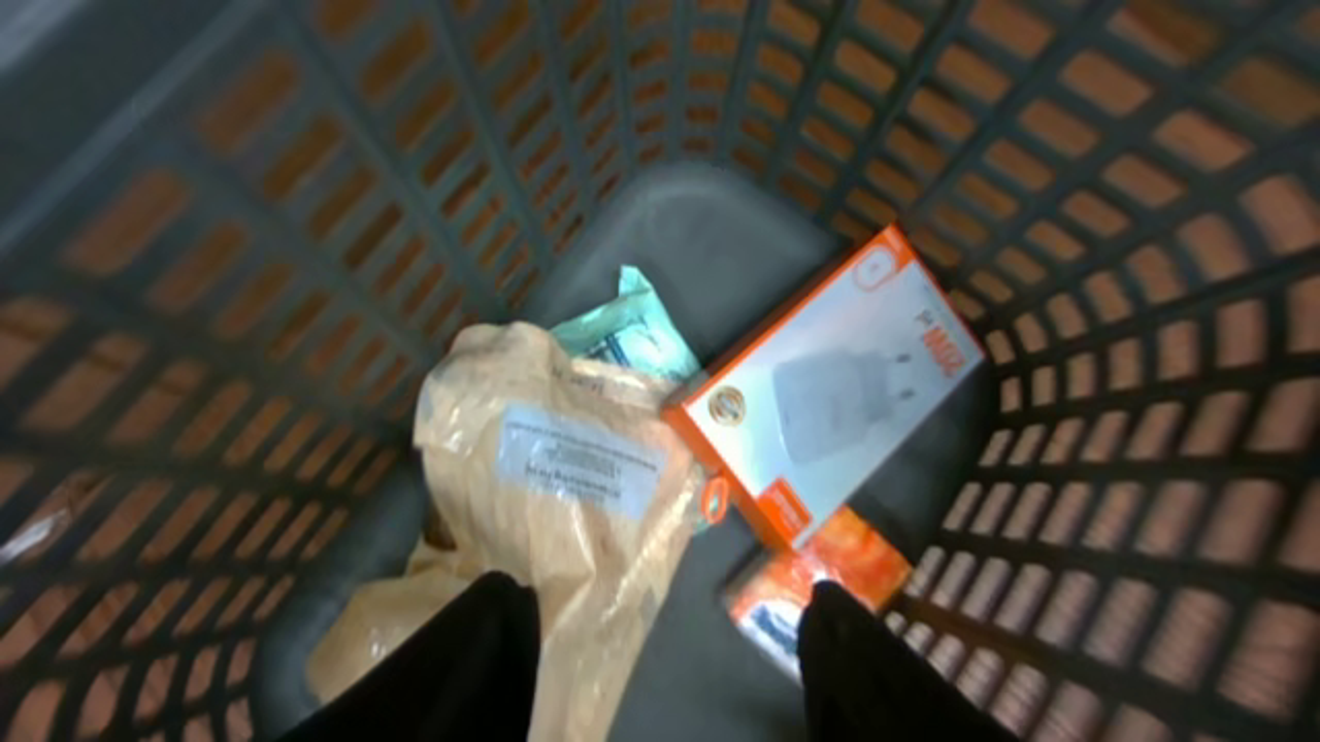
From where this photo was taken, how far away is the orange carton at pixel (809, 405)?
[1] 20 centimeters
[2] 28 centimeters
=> [2]
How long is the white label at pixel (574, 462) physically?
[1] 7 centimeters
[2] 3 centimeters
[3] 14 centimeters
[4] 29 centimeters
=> [1]
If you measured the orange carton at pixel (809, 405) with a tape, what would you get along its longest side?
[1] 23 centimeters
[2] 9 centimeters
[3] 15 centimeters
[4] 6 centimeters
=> [3]
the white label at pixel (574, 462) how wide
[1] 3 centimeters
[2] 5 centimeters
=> [1]
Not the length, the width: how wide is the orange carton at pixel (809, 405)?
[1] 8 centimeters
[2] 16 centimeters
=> [1]
